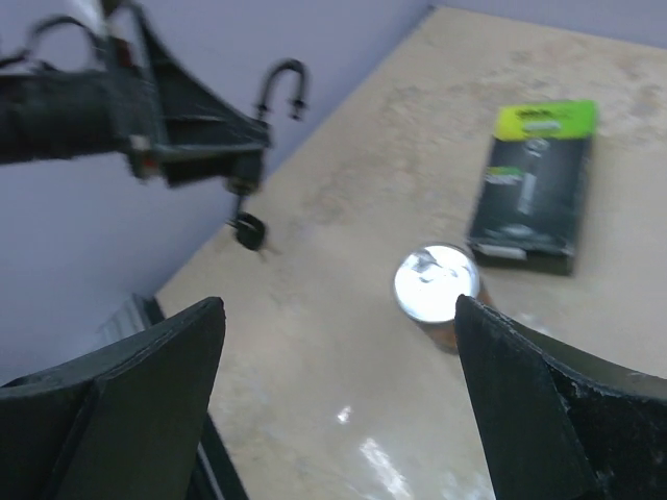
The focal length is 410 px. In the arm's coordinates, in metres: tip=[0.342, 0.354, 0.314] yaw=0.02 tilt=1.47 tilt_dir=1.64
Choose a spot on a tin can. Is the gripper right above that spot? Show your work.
Tin can: at (439, 273)
Where the gripper would land: (487, 435)
Gap right in the image ≈ -0.001 m
Gap up in the image ≈ 0.114 m
Image right, in the arm's axes = (cos(yaw), sin(yaw)) = (cos(0.02), sin(0.02)) = (1.000, 0.020)
Image up, in the arm's axes = (-sin(yaw), cos(yaw)) = (-0.020, 1.000)
Move = gap right × image right + gap up × image up = -0.001 × (1.000, 0.020) + 0.114 × (-0.020, 1.000) = (-0.003, 0.114) m
Goal = tip + move = (0.342, 0.354) + (-0.003, 0.114) = (0.339, 0.468) m
Distance to move = √((-0.003)² + 0.114²) = 0.114 m
Lined up (within 0.02 m)? 0.114 ≥ 0.02, so no
